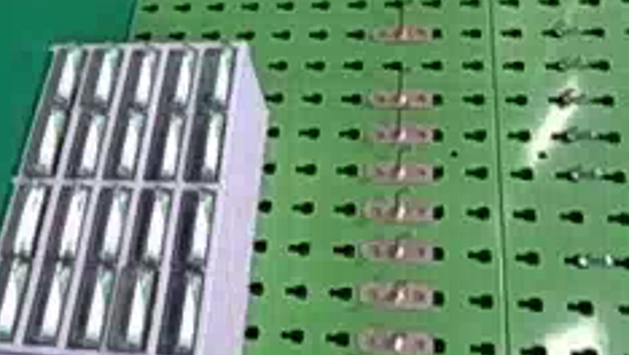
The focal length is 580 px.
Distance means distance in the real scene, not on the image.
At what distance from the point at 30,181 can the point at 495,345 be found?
499 millimetres

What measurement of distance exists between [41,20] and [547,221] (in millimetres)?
592

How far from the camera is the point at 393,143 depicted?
709 millimetres

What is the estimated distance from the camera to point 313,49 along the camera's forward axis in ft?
2.546

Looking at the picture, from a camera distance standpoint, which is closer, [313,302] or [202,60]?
[202,60]

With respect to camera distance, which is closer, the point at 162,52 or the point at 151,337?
the point at 151,337

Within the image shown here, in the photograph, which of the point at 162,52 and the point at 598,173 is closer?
the point at 162,52

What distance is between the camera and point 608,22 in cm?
74.9

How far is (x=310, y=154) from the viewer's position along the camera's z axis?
71.4cm

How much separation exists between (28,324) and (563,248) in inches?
21.44

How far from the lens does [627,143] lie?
68.2 centimetres

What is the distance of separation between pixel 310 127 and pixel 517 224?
0.876ft

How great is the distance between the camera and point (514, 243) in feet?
2.122

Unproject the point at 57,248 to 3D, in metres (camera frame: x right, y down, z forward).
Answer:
(-0.242, 0.067, 0.533)

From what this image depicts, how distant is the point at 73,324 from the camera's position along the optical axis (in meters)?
0.501

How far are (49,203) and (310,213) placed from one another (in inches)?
11.60

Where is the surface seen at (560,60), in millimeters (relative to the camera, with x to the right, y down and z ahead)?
(303, -144, 734)

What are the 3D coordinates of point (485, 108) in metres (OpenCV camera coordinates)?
(0.205, -0.083, 0.717)

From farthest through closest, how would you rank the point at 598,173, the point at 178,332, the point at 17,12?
the point at 598,173 → the point at 17,12 → the point at 178,332

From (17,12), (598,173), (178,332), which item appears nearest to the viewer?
(178,332)

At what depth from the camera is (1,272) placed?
52.2 centimetres

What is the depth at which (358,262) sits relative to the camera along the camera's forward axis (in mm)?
654

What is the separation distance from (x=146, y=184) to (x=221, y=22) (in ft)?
1.127
